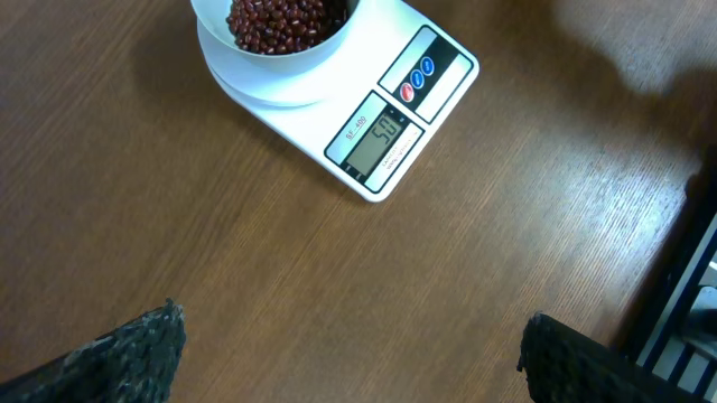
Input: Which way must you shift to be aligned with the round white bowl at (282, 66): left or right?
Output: Left, judging by the image.
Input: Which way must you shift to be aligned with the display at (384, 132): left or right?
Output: Right, judging by the image.
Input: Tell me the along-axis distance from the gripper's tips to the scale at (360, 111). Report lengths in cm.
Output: 22.8 centimetres.
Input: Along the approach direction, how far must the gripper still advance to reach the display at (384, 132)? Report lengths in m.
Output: Looks like 0.221 metres.
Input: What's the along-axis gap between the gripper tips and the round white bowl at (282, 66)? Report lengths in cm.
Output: 20.2 centimetres.
